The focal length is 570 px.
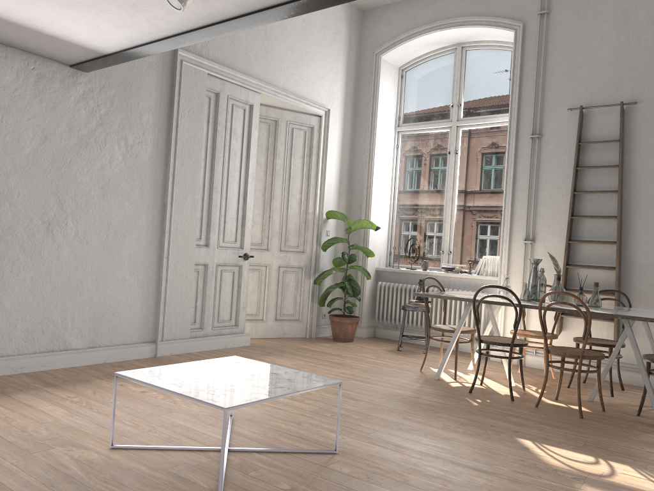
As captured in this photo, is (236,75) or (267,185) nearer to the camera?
(236,75)

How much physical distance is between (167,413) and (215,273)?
2.49 metres

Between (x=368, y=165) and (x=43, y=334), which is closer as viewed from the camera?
(x=43, y=334)

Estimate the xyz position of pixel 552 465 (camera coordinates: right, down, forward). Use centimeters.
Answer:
(124, 118, 313)

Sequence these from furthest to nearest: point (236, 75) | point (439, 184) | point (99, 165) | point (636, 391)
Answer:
point (439, 184), point (236, 75), point (636, 391), point (99, 165)

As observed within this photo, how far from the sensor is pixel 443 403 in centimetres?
434

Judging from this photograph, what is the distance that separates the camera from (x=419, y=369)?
18.4 ft

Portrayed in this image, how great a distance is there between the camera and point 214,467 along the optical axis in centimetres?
278

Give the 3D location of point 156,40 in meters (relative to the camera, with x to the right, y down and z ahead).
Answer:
(-1.16, -1.43, 3.88)

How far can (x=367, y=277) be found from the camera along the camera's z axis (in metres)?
7.11

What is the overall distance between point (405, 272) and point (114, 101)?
4102 mm

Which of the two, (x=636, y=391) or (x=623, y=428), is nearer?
(x=623, y=428)

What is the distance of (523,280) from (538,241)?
1.51 ft

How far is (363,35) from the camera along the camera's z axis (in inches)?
304

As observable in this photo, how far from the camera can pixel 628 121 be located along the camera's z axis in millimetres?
5677

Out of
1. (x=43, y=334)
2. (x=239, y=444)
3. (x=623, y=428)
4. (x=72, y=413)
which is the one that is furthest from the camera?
(x=43, y=334)

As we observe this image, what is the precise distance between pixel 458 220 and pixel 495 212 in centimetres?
49

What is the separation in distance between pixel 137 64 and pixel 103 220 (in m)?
1.43

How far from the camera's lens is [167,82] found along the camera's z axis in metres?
5.34

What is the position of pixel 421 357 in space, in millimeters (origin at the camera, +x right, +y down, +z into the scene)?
(1045, 1189, 6284)

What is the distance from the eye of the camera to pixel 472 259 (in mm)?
7158

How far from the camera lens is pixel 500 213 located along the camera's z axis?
6.96 m

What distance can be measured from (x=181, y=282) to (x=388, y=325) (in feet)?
10.2
